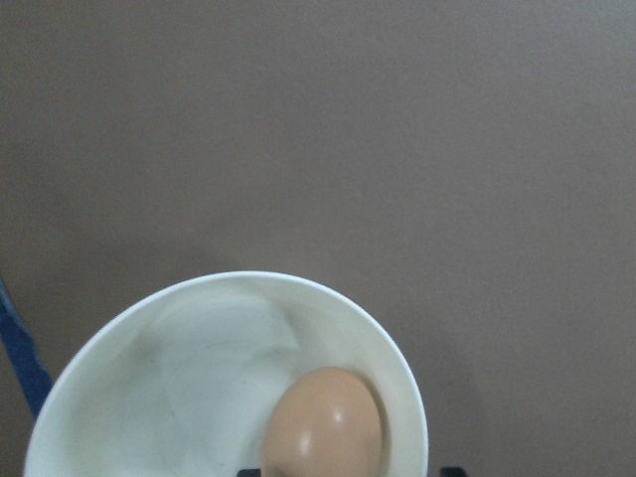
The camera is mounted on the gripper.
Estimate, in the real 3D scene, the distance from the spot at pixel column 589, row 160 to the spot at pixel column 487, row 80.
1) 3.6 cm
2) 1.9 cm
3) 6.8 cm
3
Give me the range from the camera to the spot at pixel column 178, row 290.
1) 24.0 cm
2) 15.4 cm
2
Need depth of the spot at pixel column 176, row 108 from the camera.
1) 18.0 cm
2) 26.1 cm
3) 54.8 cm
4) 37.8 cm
1
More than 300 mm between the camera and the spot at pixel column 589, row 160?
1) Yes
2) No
2
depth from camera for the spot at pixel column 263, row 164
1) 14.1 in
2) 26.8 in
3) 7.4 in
3
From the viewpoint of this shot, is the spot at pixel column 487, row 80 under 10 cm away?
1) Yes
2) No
2
